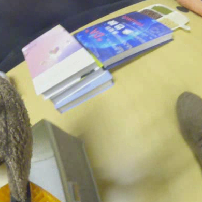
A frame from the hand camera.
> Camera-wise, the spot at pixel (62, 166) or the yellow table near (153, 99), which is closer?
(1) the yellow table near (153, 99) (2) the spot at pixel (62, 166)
(2) the spot at pixel (62, 166)
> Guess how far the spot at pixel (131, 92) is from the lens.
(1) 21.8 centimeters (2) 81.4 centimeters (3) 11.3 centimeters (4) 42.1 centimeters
(4) 42.1 centimeters
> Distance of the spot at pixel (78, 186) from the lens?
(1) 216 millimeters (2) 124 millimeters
(1) 216 millimeters
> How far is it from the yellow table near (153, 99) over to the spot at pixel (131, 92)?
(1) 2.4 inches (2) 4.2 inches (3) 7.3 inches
(1) 2.4 inches
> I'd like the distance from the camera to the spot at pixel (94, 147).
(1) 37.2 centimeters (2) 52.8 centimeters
(1) 37.2 centimeters
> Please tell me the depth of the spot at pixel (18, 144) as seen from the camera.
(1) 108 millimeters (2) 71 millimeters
(1) 108 millimeters
